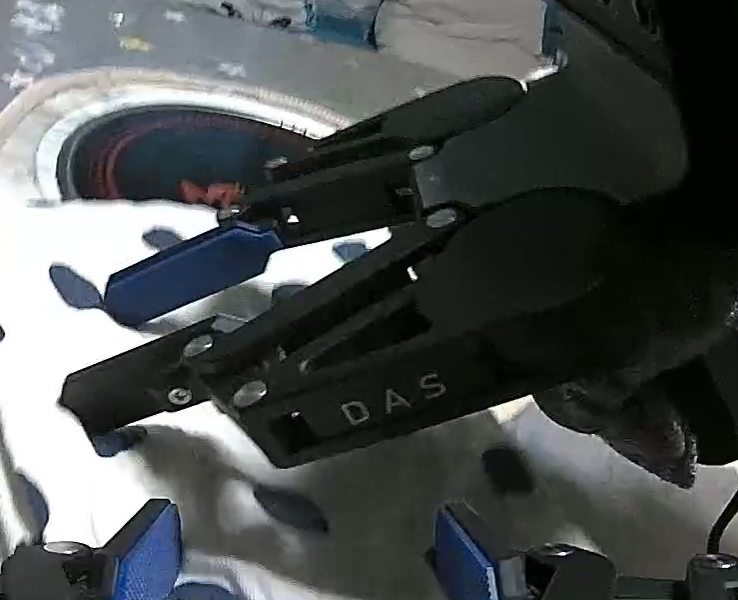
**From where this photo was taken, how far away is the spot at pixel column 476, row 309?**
~13.9 cm

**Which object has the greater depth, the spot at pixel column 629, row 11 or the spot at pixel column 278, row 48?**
the spot at pixel column 278, row 48

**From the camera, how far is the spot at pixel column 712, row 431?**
~20.5 cm

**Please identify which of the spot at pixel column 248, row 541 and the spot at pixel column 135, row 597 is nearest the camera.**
the spot at pixel column 135, row 597

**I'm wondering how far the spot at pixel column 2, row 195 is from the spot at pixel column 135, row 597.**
~18.5 cm

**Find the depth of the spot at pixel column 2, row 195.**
~24.1 cm

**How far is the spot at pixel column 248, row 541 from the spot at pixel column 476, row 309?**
~7.8 cm

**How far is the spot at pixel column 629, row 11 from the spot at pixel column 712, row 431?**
~13.0 cm

